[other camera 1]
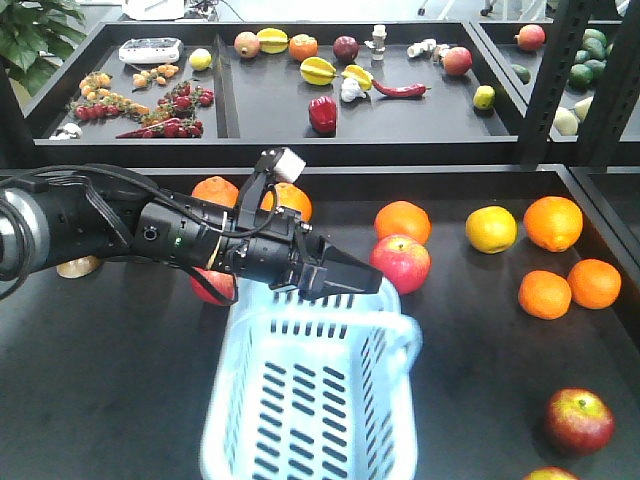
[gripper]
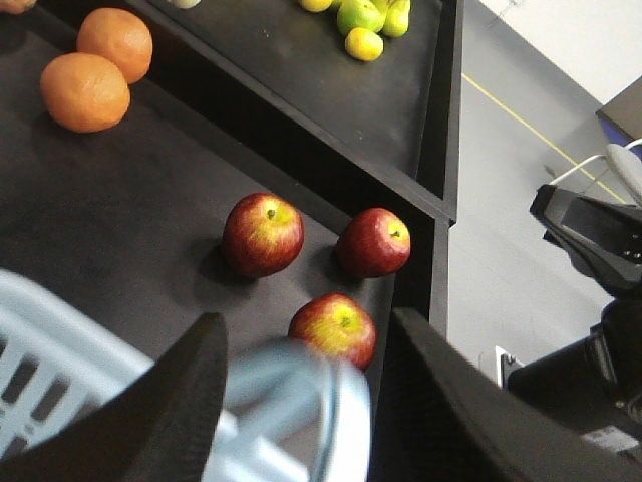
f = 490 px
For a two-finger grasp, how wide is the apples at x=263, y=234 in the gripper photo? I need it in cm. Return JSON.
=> {"result_cm": 7.3}
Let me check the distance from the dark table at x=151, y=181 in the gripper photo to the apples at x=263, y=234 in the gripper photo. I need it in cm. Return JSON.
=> {"result_cm": 15.0}
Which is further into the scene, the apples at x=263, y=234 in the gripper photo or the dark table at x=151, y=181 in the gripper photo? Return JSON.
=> {"result": "dark table"}
